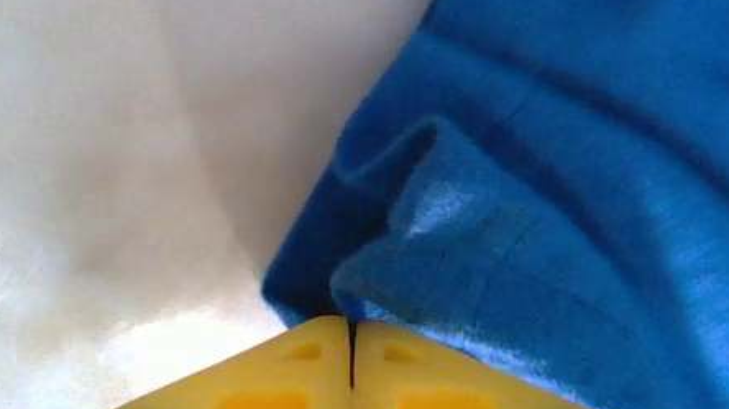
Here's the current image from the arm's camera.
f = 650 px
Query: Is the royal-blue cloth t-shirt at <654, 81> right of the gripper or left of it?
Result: right
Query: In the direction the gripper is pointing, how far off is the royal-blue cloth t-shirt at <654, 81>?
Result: 35 mm
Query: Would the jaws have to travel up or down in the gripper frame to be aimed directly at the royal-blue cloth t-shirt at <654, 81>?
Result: up
